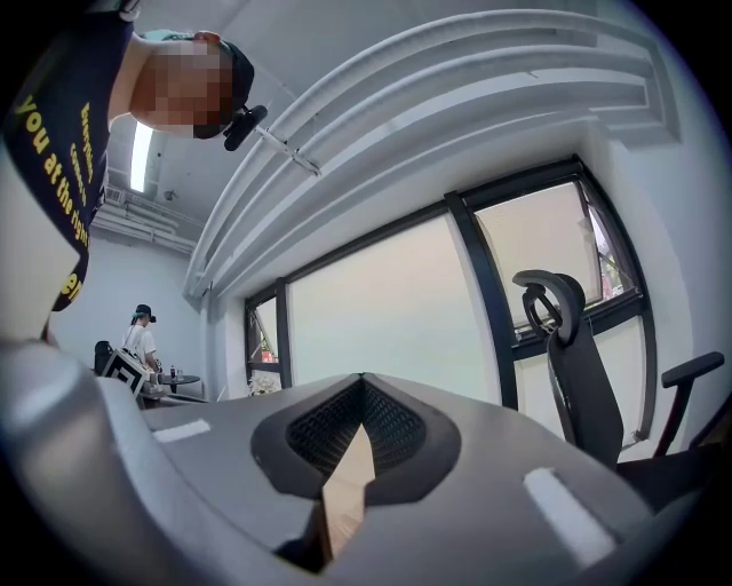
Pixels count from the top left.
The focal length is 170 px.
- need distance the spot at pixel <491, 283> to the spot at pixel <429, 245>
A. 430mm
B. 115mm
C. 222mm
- A. 430mm
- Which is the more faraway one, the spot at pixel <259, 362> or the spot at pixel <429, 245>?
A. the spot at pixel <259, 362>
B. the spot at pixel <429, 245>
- A. the spot at pixel <259, 362>
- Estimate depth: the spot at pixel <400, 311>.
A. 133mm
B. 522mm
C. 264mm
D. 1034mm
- D. 1034mm
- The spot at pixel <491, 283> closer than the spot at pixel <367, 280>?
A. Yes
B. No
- A. Yes
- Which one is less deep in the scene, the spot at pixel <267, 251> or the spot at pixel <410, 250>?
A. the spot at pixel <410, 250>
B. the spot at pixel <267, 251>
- A. the spot at pixel <410, 250>
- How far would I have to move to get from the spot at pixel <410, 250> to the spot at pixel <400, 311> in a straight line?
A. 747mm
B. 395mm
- B. 395mm
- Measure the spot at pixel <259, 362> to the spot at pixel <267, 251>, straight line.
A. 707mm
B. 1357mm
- B. 1357mm
